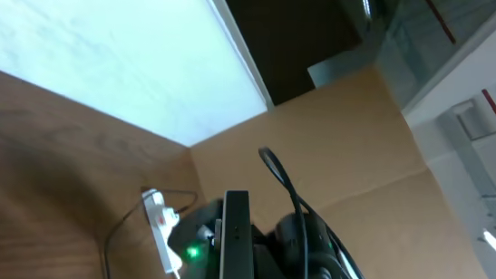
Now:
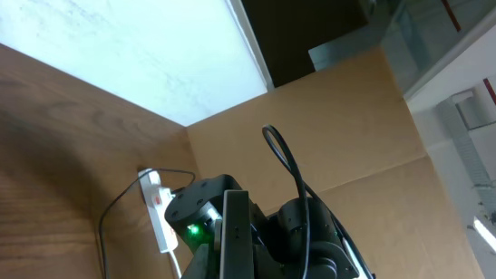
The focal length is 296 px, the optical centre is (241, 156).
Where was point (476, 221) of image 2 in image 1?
[486, 233]
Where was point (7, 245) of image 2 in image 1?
[16, 267]
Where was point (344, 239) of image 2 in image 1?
[339, 251]
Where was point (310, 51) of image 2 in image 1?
[309, 68]
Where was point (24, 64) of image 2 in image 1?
[33, 93]
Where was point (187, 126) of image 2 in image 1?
[190, 146]
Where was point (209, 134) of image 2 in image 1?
[211, 153]
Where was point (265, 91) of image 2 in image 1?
[264, 109]
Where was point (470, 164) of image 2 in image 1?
[475, 174]
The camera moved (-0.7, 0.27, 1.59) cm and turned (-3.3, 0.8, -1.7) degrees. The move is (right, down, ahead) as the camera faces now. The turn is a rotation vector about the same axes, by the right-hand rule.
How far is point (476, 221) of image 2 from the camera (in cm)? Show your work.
In image 1: (486, 233)
Lens distortion: small
Corrected for the turn = (486, 233) rotated by (3.3, -0.8, 1.7) degrees = (474, 221)
Disparity in x = 474 - 476 = -2 px, too small to triangulate
Depth by eye ≈ 295.4 cm
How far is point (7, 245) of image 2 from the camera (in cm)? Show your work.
In image 1: (16, 267)
Lens distortion: small
Corrected for the turn = (16, 267) rotated by (3.3, -0.8, 1.7) degrees = (11, 242)
Disparity in x = 11 - 7 = 4 px, too small to triangulate
Depth by eye ≈ 37.5 cm
